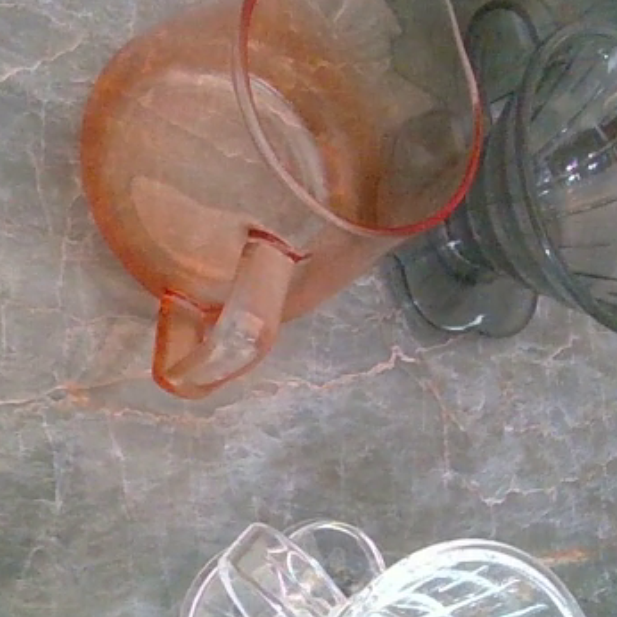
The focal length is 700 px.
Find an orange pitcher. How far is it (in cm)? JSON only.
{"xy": [291, 125], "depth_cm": 26.0}
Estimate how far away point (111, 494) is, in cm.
21.1
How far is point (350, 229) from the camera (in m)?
0.159
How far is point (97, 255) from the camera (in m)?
0.219
